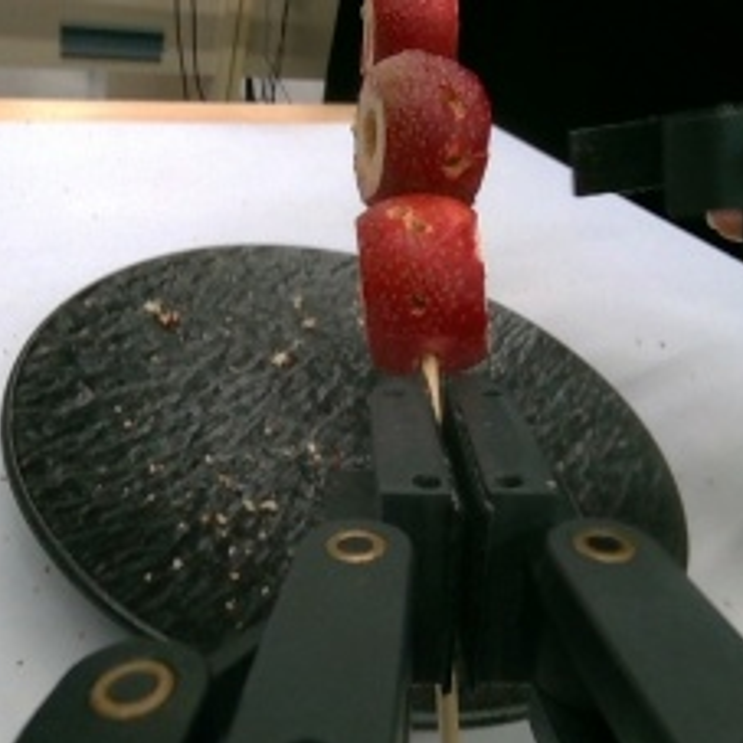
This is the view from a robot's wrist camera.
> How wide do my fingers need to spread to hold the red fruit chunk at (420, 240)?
Approximately 1.9 centimeters.
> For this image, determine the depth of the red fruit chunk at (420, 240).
10.6 centimeters, roughly.
